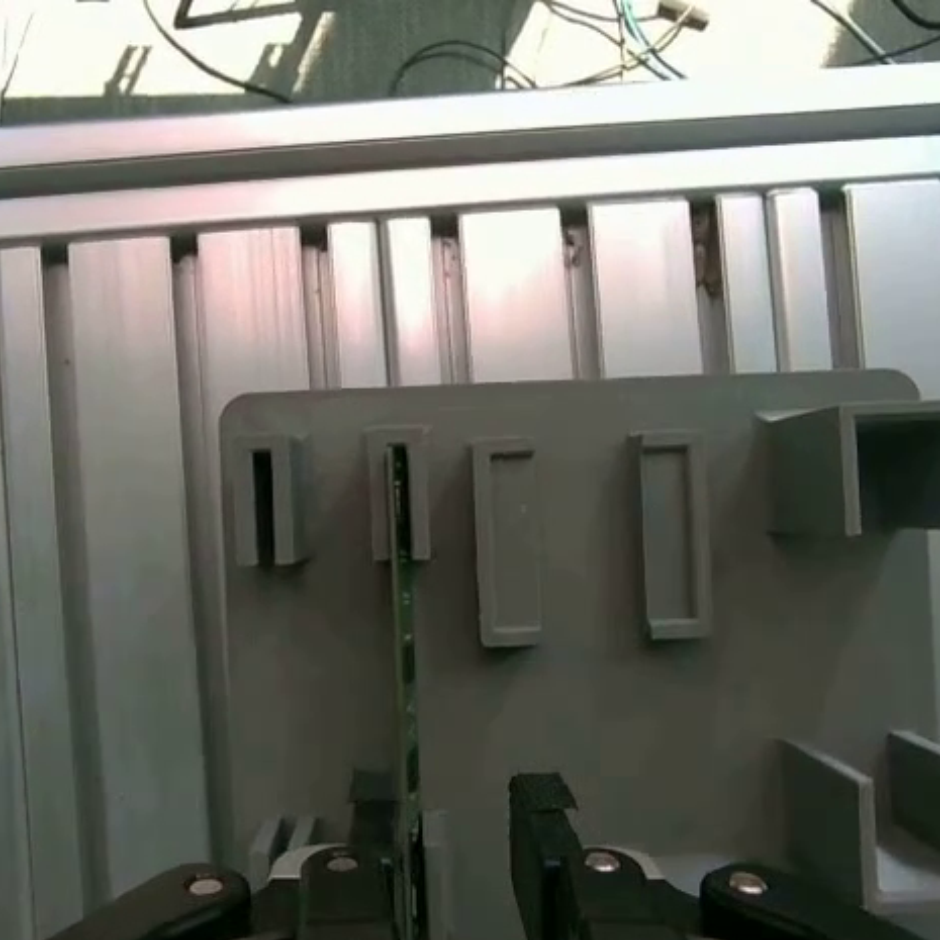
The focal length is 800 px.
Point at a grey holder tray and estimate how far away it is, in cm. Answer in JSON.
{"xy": [609, 710], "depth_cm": 23.3}
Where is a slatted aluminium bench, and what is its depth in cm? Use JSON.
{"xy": [3, 605], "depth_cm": 24.2}
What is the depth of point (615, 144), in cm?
24.6
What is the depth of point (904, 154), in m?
0.24
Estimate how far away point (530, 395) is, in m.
0.23
